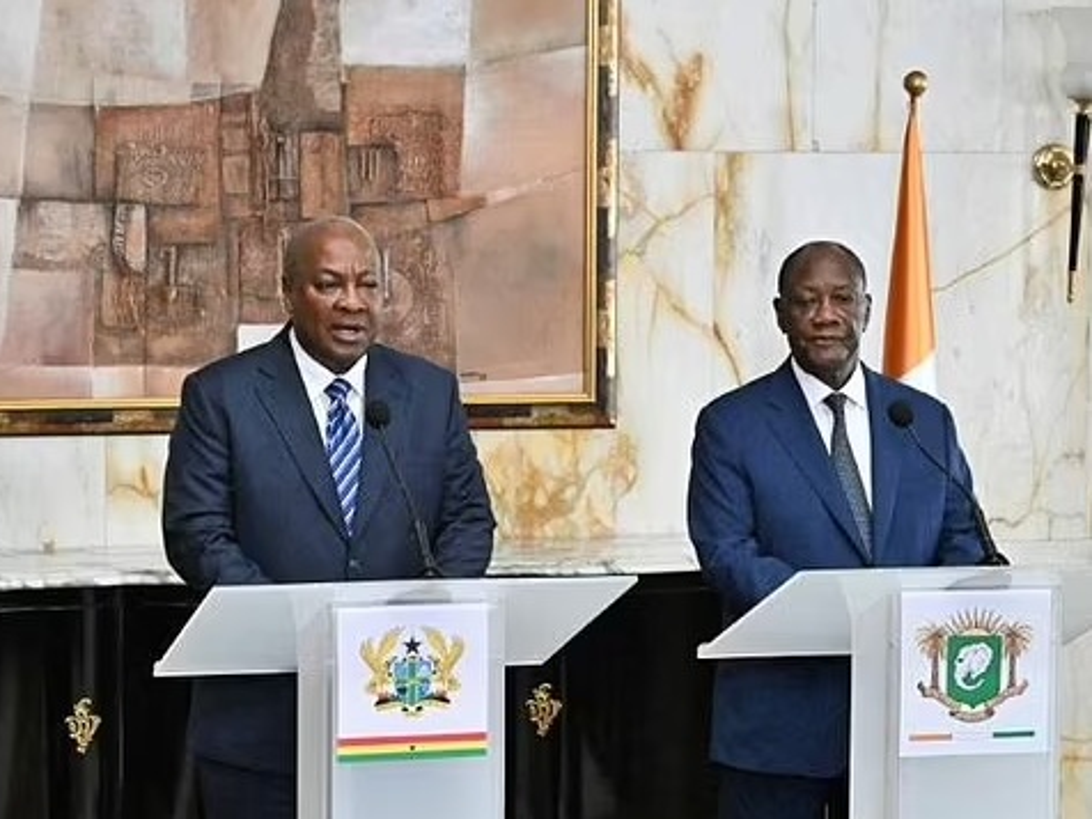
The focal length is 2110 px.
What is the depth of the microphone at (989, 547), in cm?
363.2
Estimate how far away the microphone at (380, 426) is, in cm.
349.8
